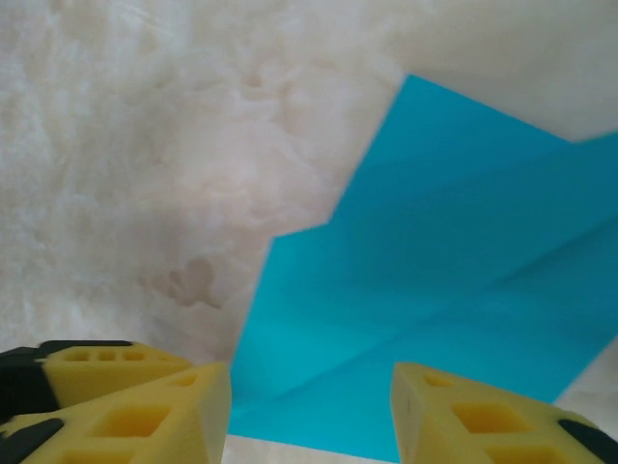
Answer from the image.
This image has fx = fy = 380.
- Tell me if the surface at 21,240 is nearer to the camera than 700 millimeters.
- yes
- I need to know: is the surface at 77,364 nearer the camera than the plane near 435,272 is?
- no
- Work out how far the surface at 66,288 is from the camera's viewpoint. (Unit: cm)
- Roughly 30.8 centimeters.
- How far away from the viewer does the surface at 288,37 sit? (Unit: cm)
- Approximately 16.3 centimeters.
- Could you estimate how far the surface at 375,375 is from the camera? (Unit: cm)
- 14.3 centimeters from the camera.
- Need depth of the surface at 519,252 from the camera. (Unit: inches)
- The camera is 4.5 inches from the surface at 519,252.
